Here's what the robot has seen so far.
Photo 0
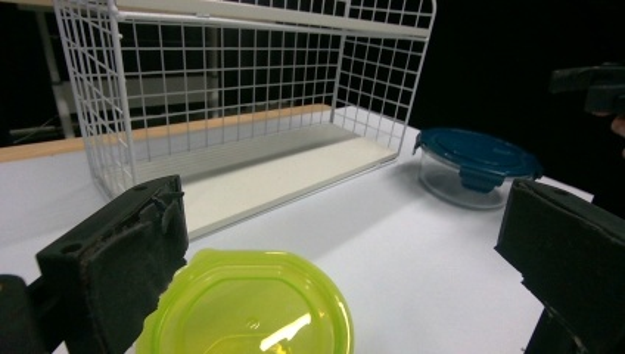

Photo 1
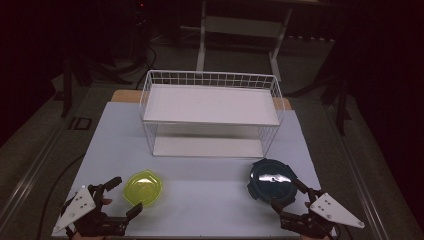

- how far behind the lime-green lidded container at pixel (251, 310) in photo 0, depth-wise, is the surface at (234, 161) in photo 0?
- approx. 24.9 centimeters
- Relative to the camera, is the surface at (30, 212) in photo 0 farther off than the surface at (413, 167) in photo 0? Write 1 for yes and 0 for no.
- 0
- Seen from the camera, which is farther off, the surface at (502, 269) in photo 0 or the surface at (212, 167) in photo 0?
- the surface at (212, 167) in photo 0
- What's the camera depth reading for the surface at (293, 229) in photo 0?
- approx. 33.4 centimeters
